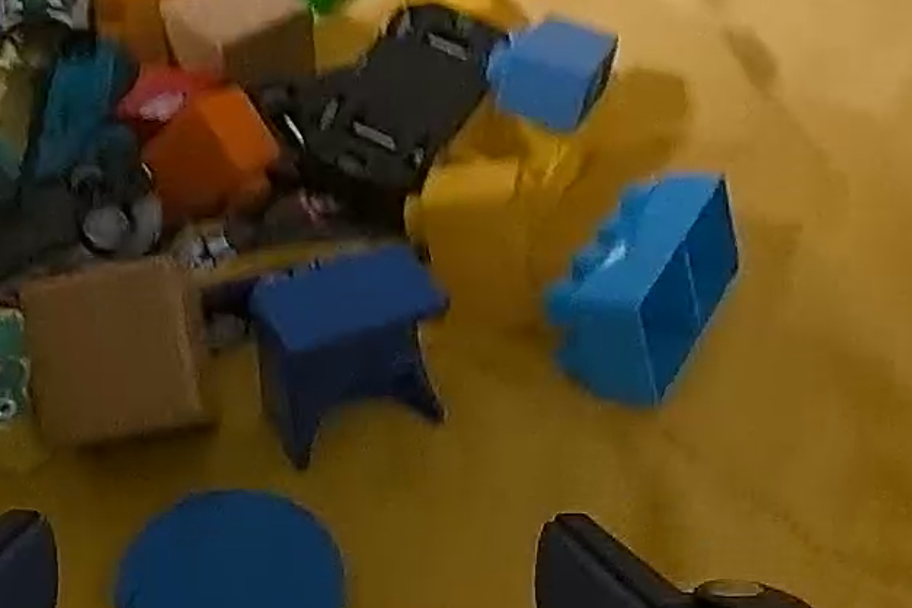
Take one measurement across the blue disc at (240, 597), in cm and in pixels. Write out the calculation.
Physical span: about 3.8 cm
Opposite edges: (115, 597), (344, 597)
Apparent span = 344 - 115 = 229 px
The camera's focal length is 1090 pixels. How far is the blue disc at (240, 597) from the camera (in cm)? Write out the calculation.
Distance from the camera = focal length * physical span / apparent span = 1090 * 3.8 / 229 = 18.1 cm
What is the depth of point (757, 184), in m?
0.242
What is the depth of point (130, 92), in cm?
26.9
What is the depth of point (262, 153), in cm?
23.1
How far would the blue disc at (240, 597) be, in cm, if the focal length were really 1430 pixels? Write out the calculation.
Distance from the camera = focal length * physical span / apparent span = 1430 * 3.8 / 229 = 23.7 cm
